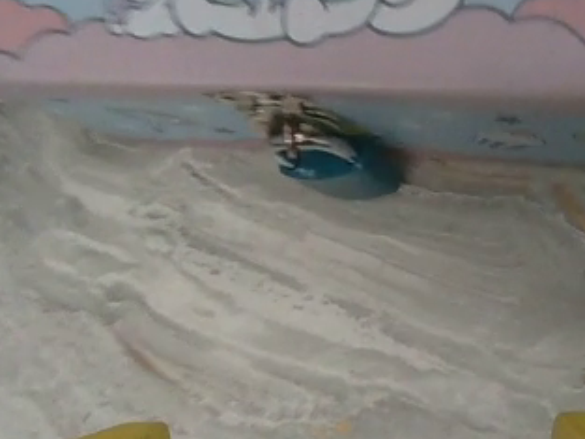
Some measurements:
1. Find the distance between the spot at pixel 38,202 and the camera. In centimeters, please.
Maybe 24.5 cm.
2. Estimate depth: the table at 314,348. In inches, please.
Depth: 8.2 in.
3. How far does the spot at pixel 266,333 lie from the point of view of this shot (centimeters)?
The spot at pixel 266,333 sits about 21.3 cm away.
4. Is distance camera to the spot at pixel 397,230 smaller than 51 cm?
Yes
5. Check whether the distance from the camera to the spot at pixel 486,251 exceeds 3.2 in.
Yes
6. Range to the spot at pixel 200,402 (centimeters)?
I'd estimate 21.7 cm.
